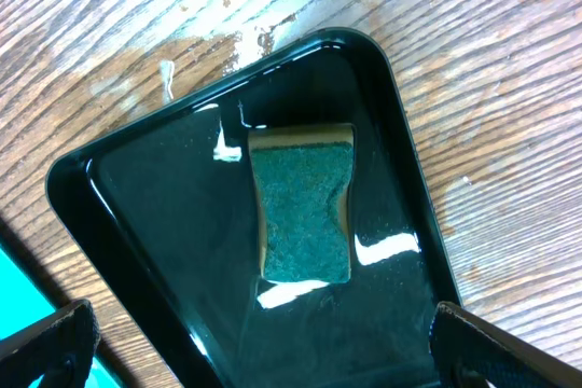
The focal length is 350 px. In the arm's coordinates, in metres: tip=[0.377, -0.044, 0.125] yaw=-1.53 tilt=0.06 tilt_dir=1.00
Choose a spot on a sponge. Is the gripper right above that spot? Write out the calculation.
Sponge: pixel (300, 210)
Where the gripper would land: (271, 184)
Error right in the picture ≈ 0.016 m
Error up in the picture ≈ -0.016 m
Picture right, in the arm's axes = (cos(yaw), sin(yaw)) = (cos(-1.53), sin(-1.53)) = (0.041, -0.999)
Picture up, in the arm's axes = (-sin(yaw), cos(yaw)) = (0.999, 0.041)
Move = error right · picture right + error up · picture up = 0.016 · (0.041, -0.999) + (-0.016) · (0.999, 0.041) = (-0.015, -0.017) m
New position = tip + move = (0.377, -0.044) + (-0.015, -0.017) = (0.362, -0.061) m
Length of the move = √((-0.015)² + (-0.017)²) = 0.023 m
Lined up (within 0.02 m)? 0.023 ≥ 0.02, so no
